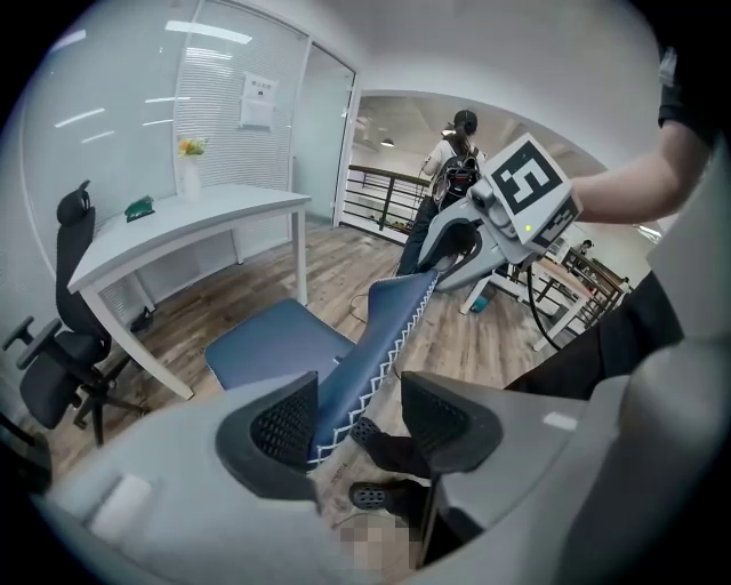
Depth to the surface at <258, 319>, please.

58 centimetres

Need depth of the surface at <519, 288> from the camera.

197 centimetres

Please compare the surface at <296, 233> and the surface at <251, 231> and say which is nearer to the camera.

The surface at <296, 233>

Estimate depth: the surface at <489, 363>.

105 centimetres

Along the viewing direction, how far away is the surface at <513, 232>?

13 centimetres

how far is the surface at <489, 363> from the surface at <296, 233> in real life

158 centimetres

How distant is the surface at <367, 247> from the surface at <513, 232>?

220 centimetres

